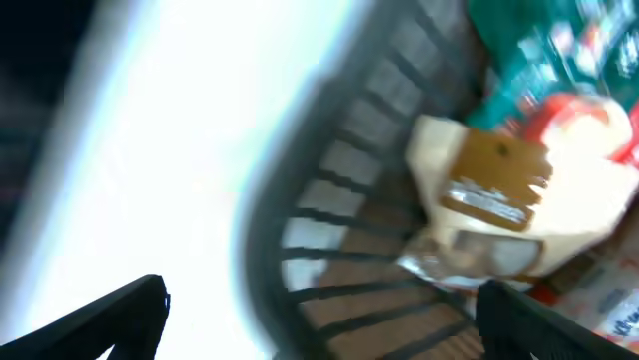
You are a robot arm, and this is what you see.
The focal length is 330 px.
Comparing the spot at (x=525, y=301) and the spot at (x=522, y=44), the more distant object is the spot at (x=522, y=44).
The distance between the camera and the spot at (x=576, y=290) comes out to 25.9 centimeters.
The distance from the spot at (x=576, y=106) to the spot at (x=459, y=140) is 8.1 centimeters.
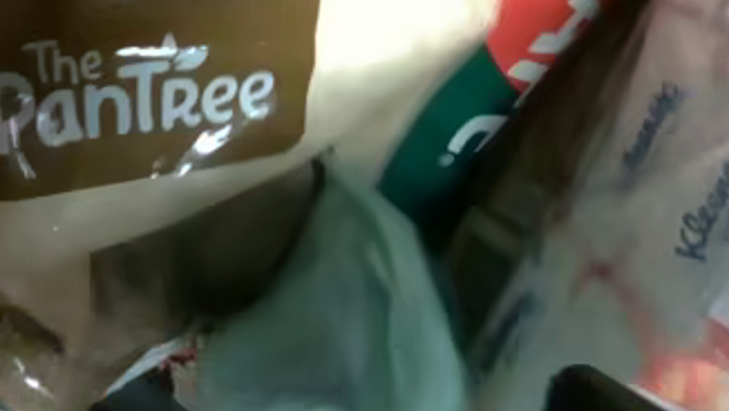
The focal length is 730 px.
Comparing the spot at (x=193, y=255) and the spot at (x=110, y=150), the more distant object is the spot at (x=193, y=255).
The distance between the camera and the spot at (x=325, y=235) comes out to 16.3 centimeters.
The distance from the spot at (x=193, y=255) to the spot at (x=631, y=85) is 9.9 centimeters.
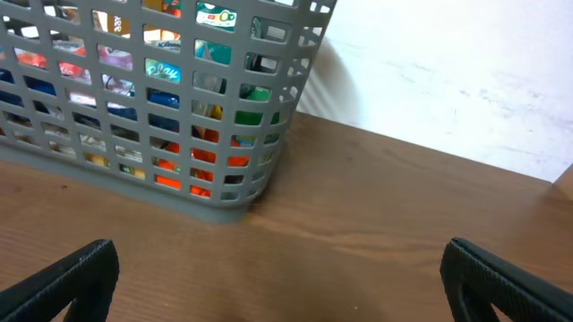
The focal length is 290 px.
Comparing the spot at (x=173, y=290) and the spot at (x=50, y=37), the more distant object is the spot at (x=173, y=290).
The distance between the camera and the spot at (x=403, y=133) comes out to 62.3 centimeters.
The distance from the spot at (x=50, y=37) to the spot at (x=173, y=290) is 21.8 centimeters.
